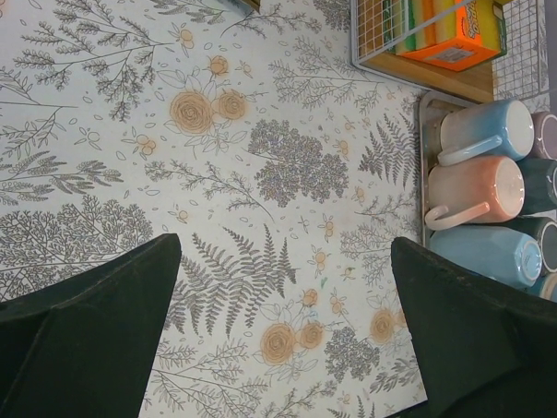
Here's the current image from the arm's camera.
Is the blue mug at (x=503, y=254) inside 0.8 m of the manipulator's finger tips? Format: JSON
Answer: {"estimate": true}
